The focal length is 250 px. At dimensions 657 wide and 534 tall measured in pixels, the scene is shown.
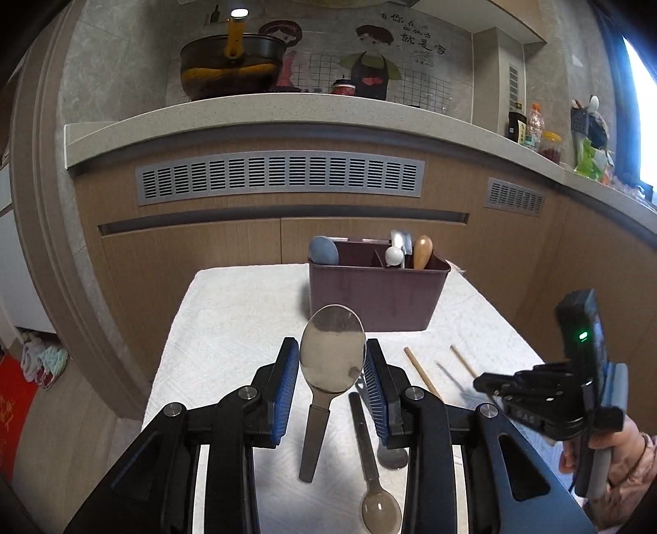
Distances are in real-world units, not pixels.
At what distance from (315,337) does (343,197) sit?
400 millimetres

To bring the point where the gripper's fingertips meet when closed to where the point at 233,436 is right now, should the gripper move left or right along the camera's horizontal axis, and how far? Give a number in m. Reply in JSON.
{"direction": "left", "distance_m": 0.027}

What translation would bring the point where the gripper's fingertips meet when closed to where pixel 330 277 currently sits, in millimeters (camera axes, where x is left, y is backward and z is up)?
(-2, -172, 35)

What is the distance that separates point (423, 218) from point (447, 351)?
0.33 metres

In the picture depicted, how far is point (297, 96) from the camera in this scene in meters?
0.34

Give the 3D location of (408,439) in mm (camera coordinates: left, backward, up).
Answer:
(-25, -64, -50)

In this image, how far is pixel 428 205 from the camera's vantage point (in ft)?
1.68

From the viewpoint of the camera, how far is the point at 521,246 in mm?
625

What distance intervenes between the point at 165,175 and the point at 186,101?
65.2 cm

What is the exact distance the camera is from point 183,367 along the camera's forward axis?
264 mm

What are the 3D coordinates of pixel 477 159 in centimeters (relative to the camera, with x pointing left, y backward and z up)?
(-34.7, -47.0, 27.5)

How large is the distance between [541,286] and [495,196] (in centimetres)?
43.8

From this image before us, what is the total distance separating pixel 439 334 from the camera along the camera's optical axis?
1.150 feet

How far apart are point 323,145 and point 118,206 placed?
449 mm

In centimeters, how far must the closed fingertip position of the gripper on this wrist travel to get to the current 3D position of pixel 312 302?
20.1

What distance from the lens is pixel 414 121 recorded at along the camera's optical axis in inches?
15.44

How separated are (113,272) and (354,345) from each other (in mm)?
630

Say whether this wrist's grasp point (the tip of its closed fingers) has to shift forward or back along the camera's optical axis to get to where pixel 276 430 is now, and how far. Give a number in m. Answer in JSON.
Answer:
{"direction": "back", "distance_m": 0.063}

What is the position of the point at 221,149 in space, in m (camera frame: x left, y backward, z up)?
(0.195, -0.387, 0.232)

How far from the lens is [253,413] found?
7.1cm

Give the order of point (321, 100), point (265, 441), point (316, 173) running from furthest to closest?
point (316, 173)
point (321, 100)
point (265, 441)

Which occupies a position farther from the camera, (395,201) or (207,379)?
(395,201)

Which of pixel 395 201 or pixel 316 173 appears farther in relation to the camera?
pixel 395 201

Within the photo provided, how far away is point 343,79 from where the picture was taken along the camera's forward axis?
728 millimetres

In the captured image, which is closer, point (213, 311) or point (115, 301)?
point (213, 311)

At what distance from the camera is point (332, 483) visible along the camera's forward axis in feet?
0.56

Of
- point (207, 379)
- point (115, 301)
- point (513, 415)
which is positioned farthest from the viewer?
point (115, 301)
